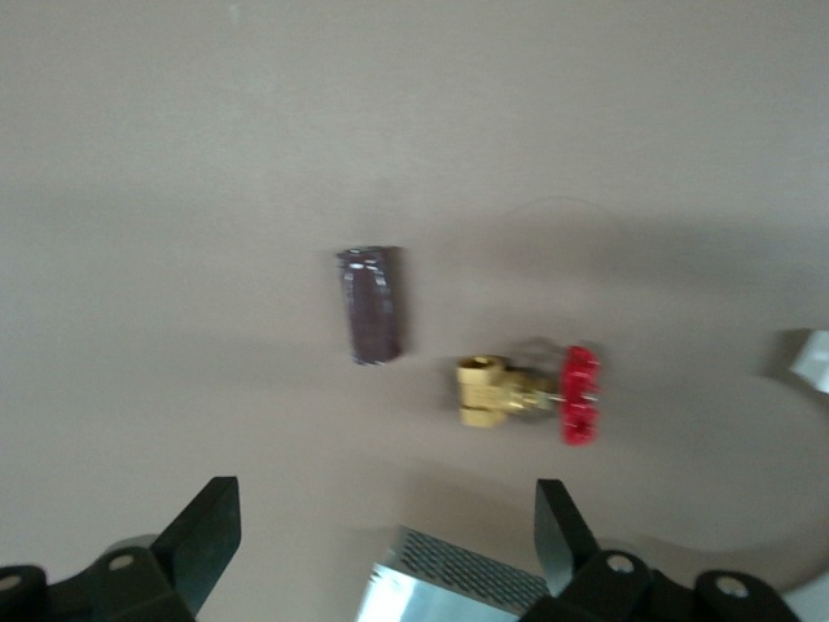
Query: Would you mind estimating how wide the dark electrolytic capacitor is?
Result: I'd put it at 2.5 cm.
Query: How long is the dark electrolytic capacitor at its longest point?
Result: around 6.2 cm
Query: Along the viewing direction, how far away is the dark electrolytic capacitor?
Result: Roughly 26.4 cm.
